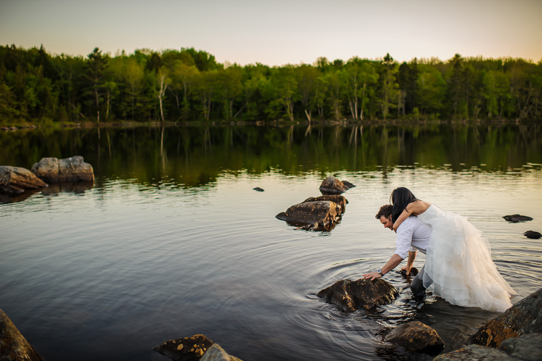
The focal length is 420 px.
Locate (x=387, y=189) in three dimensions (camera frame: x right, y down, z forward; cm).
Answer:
(629, 49, 2283)

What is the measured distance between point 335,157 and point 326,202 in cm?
2259

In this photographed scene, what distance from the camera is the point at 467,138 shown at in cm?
6191

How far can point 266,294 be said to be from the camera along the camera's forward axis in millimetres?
9516

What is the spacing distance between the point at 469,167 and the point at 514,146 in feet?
68.6

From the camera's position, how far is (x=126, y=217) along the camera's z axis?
667 inches

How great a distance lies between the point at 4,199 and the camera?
21438 millimetres

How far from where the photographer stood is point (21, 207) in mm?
19422

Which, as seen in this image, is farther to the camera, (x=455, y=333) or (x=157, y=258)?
(x=157, y=258)

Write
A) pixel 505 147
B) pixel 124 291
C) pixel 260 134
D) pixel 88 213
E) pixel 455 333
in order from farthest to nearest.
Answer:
pixel 260 134 > pixel 505 147 > pixel 88 213 > pixel 124 291 > pixel 455 333

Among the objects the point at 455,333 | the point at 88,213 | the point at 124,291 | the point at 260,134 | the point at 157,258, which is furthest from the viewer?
the point at 260,134

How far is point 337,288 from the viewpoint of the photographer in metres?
9.01

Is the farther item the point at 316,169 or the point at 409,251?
the point at 316,169

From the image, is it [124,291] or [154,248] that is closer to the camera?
[124,291]

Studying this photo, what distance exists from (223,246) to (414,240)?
626 centimetres

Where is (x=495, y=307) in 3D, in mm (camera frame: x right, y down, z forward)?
(4295, 2425, 8078)

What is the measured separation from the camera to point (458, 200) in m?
19.4

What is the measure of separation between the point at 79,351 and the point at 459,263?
23.3 feet

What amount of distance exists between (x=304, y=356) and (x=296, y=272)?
149 inches

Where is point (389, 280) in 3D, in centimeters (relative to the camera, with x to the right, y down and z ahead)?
(282, 238, 1007)

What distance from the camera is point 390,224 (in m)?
8.66

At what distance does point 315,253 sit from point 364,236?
8.20 feet

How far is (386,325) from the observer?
8.02 metres
